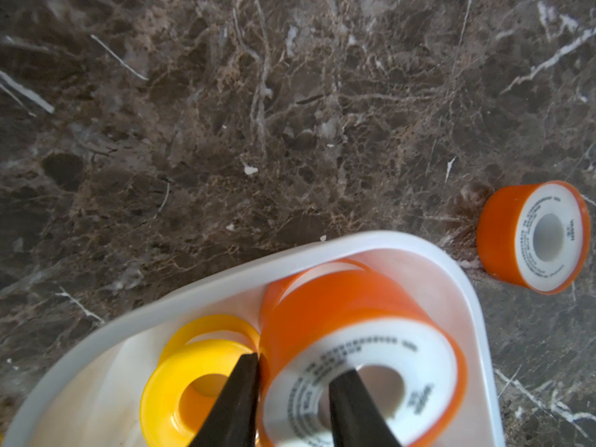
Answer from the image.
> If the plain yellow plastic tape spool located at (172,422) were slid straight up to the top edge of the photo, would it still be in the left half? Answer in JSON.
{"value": "yes"}
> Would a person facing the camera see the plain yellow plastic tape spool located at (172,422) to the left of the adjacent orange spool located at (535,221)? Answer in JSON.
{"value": "no"}
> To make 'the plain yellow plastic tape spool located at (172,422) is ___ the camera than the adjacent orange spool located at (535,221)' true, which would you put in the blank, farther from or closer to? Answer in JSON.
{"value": "closer to"}
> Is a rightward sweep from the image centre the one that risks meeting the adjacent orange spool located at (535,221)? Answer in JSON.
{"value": "yes"}
